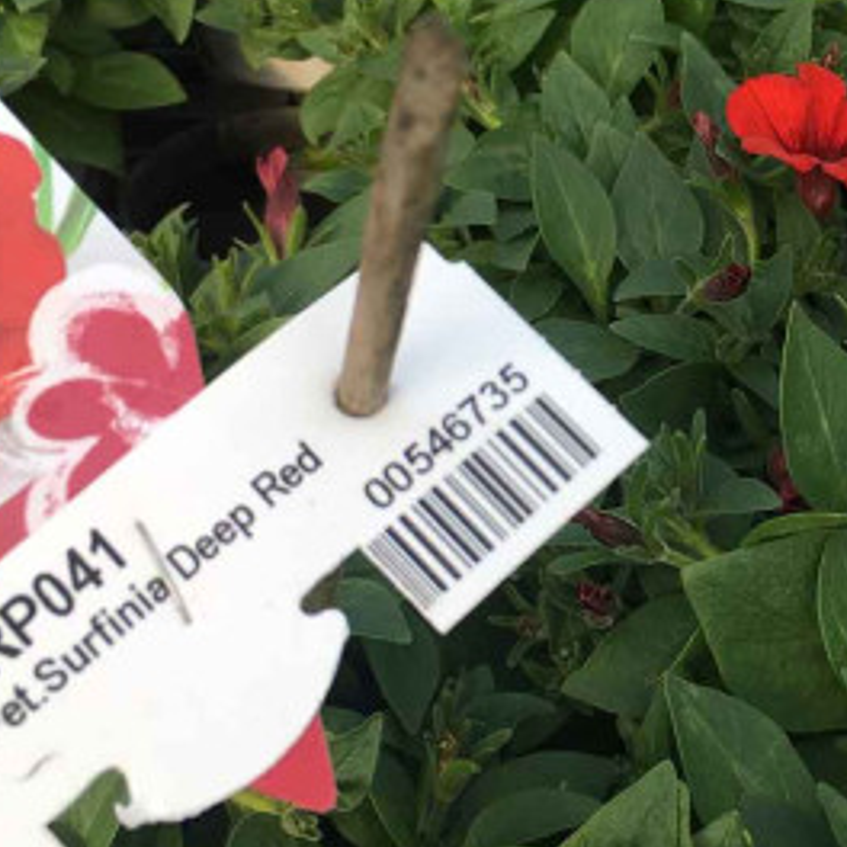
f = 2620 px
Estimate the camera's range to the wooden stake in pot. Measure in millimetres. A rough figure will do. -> around 358 mm
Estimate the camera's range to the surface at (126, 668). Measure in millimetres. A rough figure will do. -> around 391 mm
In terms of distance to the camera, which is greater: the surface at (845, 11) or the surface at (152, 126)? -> the surface at (152, 126)
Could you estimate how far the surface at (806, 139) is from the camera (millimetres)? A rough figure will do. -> around 553 mm
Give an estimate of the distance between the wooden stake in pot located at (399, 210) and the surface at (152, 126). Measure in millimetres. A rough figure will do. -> around 414 mm
